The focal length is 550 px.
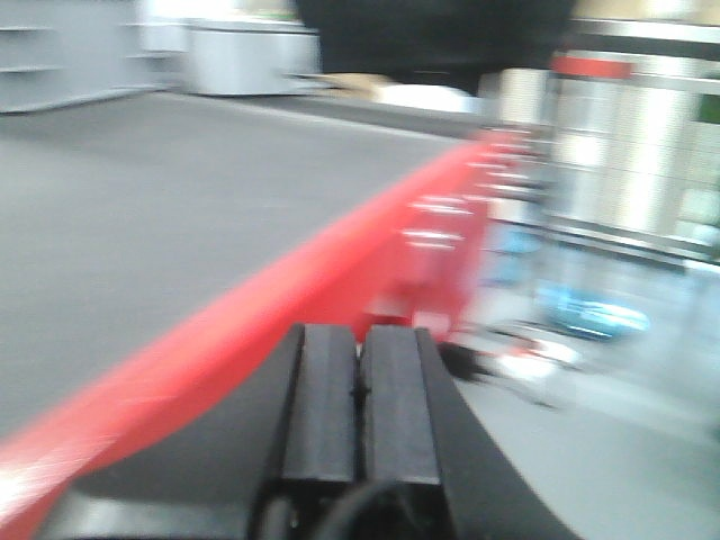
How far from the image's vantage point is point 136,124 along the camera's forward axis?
971 mm

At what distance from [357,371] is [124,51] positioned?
0.932 metres

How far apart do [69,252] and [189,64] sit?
86.8 centimetres

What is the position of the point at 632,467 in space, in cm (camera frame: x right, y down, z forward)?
(66.3, 52.6, 129.2)

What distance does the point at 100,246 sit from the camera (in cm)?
50.1

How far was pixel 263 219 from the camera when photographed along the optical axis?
22.90 inches

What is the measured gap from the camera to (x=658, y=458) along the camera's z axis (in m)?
1.323

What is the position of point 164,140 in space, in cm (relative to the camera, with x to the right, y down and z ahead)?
(-28.8, -16.1, 87.5)

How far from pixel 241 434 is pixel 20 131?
966 mm

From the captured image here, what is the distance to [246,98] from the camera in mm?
1282

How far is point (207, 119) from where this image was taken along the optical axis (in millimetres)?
1031

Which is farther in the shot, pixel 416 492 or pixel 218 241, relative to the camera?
pixel 218 241

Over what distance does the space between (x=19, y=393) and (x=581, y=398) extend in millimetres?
1506

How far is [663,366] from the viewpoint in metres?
1.684

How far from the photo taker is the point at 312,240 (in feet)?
1.792

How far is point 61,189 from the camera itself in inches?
25.07

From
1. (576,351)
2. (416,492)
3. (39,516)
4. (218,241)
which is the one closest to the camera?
(416,492)

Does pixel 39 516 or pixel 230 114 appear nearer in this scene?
pixel 39 516

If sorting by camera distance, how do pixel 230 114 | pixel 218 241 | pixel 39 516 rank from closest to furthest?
pixel 39 516
pixel 218 241
pixel 230 114

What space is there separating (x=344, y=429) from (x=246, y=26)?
3.740 feet

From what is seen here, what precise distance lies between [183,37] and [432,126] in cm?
61.1

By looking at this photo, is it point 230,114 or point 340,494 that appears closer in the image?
point 340,494

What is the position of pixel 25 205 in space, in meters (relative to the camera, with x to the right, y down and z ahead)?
(-0.339, -0.038, 0.585)
